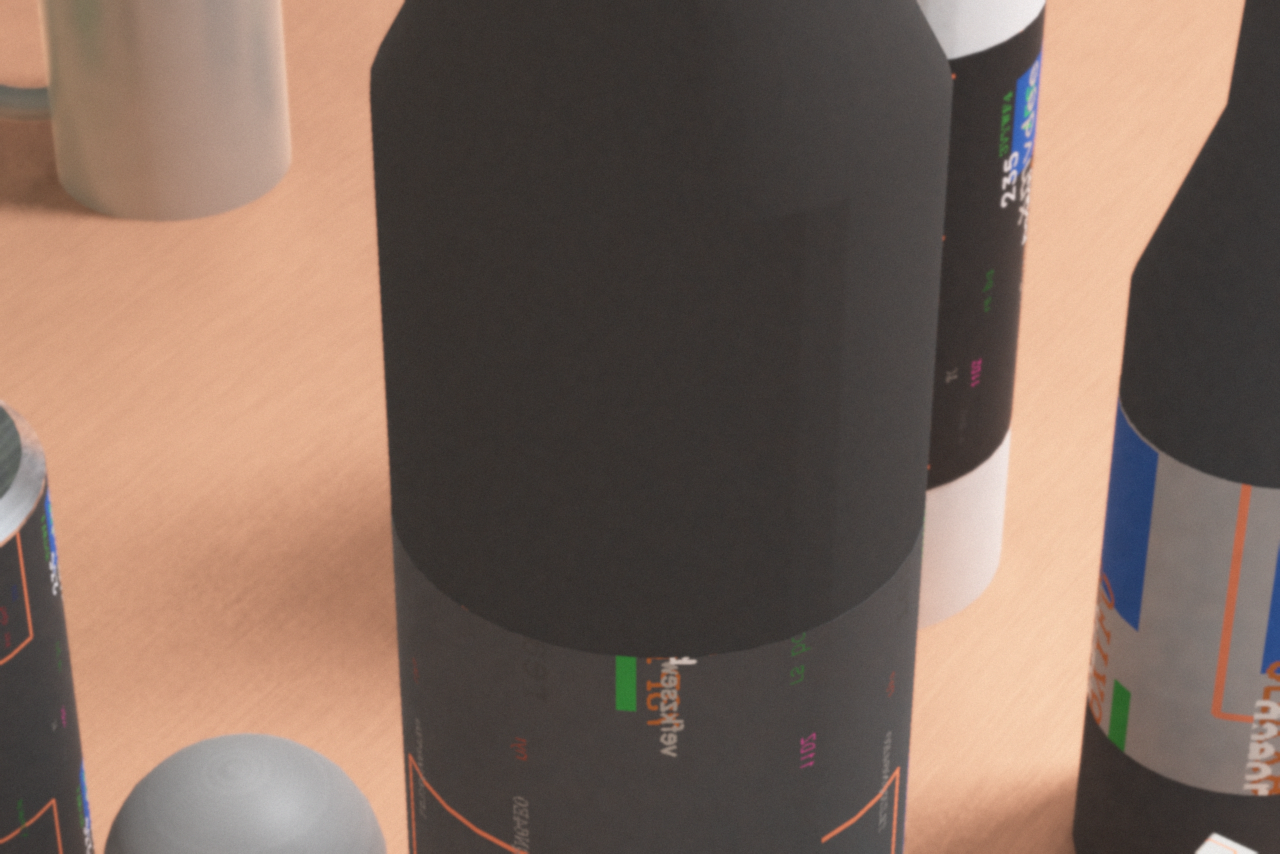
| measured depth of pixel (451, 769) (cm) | 53.3 |
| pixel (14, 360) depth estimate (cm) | 84.3 |
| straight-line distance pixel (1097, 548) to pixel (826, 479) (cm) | 30.0 |
